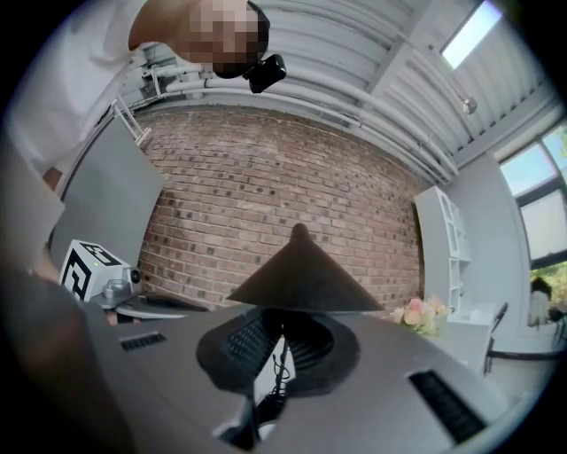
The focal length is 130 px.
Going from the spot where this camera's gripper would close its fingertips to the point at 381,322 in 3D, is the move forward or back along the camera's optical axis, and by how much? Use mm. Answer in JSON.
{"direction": "back", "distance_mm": 54}

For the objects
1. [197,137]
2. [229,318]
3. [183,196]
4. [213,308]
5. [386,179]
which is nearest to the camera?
[229,318]

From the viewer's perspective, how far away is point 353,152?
1.126 meters

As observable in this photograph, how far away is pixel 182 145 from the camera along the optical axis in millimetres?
810

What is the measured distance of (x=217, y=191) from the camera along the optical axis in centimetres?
75.7

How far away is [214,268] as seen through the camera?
0.642 metres

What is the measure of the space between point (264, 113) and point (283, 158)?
64.7cm

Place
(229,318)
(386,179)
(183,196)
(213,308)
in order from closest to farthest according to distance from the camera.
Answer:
(229,318) → (213,308) → (183,196) → (386,179)

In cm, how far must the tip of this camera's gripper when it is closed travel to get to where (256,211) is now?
69.6

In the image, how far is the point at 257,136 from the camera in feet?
3.100

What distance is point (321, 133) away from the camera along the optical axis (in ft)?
3.644

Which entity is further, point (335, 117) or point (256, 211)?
point (335, 117)

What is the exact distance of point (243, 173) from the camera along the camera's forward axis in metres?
0.823

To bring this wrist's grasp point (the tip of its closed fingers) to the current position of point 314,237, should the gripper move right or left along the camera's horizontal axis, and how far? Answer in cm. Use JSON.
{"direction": "right", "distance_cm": 18.3}

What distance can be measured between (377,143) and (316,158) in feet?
3.455

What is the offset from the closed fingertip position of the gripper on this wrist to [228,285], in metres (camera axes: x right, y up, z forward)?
(-0.287, -0.255, 0.525)

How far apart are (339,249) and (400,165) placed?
1561 millimetres

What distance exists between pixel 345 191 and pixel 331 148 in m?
0.450

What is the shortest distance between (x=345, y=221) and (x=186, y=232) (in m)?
0.995

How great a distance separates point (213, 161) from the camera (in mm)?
811

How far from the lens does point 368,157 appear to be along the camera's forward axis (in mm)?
1163

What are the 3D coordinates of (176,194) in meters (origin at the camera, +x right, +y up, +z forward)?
(-0.686, 0.203, 0.703)

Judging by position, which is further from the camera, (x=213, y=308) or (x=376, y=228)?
(x=376, y=228)

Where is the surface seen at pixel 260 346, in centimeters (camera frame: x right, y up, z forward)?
(-1.7, -8.2, 7.3)

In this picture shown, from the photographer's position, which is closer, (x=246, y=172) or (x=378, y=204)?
(x=246, y=172)

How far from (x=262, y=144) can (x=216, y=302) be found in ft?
3.560

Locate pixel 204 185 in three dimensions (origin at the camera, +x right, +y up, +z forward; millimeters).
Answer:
(-509, 258, 752)
